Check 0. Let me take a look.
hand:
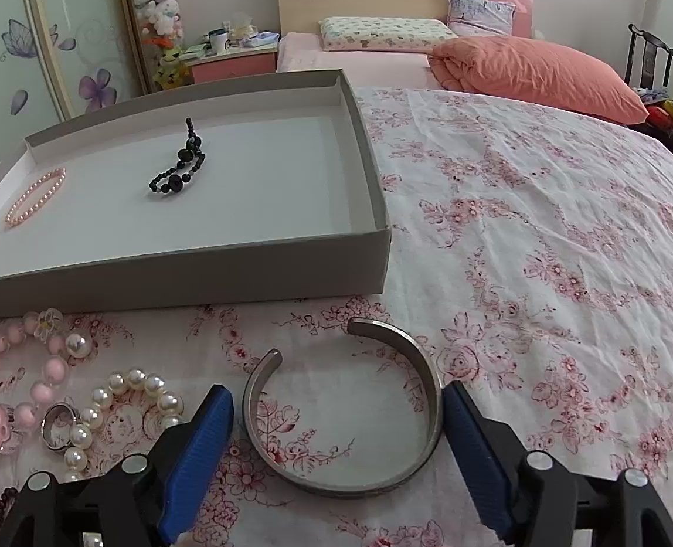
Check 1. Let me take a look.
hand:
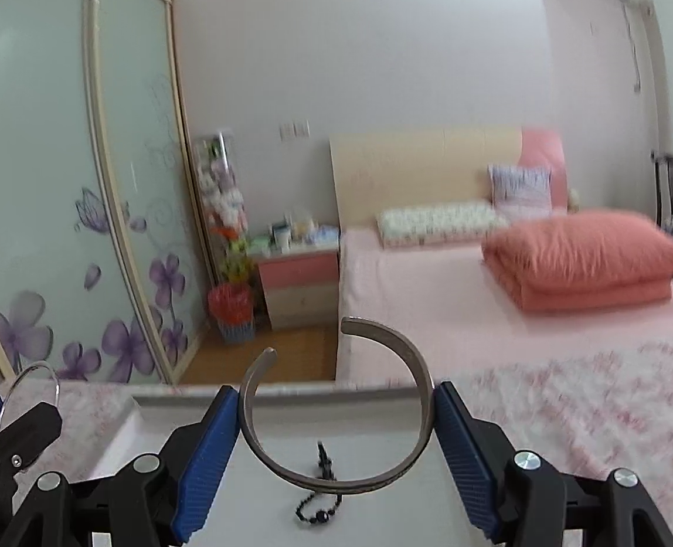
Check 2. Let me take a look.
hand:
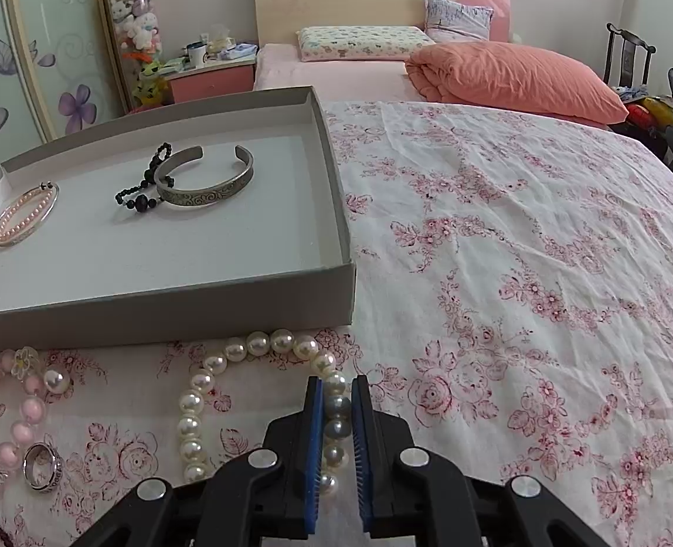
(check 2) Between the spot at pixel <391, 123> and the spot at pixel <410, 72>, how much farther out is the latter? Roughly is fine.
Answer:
99 cm
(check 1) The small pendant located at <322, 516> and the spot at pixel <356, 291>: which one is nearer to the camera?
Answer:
the small pendant located at <322, 516>
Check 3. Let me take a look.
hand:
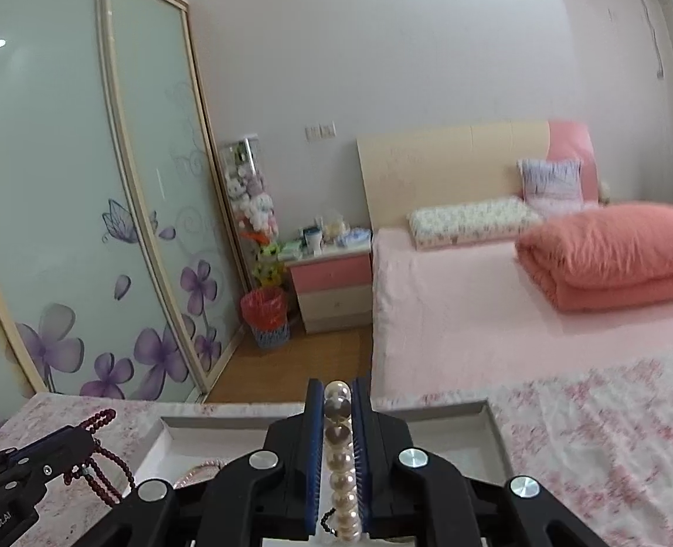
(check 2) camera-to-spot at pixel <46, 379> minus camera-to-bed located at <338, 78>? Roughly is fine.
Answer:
-114 cm
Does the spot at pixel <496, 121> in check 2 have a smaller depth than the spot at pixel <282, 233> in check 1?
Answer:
yep
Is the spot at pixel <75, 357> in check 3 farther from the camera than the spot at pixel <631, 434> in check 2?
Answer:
yep
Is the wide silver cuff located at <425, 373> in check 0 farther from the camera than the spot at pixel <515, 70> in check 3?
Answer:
nope
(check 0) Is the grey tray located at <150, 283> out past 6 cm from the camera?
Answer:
yep
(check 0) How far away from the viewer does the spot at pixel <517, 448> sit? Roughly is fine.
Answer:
7 cm
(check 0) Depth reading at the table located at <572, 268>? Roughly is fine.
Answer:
16 cm
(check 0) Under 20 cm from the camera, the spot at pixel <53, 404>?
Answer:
yep
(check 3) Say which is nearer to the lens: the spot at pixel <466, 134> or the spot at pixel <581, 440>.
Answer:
the spot at pixel <581, 440>
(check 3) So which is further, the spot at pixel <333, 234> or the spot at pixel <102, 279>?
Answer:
the spot at pixel <333, 234>
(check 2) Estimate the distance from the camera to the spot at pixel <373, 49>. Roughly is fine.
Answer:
143 cm
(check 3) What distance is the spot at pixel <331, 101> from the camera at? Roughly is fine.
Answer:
196 cm
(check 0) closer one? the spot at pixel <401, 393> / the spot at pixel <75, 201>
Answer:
the spot at pixel <401, 393>
